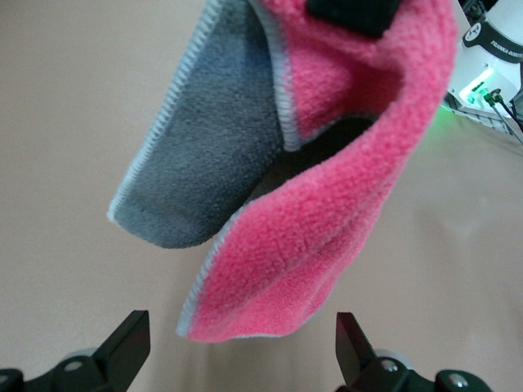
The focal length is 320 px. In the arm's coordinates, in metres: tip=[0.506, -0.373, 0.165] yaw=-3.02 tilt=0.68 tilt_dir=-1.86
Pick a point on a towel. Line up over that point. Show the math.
Towel: pixel (327, 220)
Spot straight below the gripper: (244, 319)
Offset right in the picture ~ 0.000 m
Offset up in the picture ~ 0.012 m
Picture right, in the arm's axes = (cos(yaw), sin(yaw)) = (cos(-3.02), sin(-3.02)) = (-0.993, -0.121)
Picture up, in the arm's axes = (-sin(yaw), cos(yaw)) = (0.121, -0.993)
Move = offset right * picture right + offset up * picture up = 0.000 * (-0.993, -0.121) + 0.012 * (0.121, -0.993) = (0.001, -0.012) m
New position = tip + move = (0.506, -0.373) + (0.001, -0.012) = (0.507, -0.385) m
Length of the move = sqrt(0.001**2 + (-0.012)**2) = 0.012 m
Lined up before the move (within 0.02 m)? 0.012 < 0.02, so yes
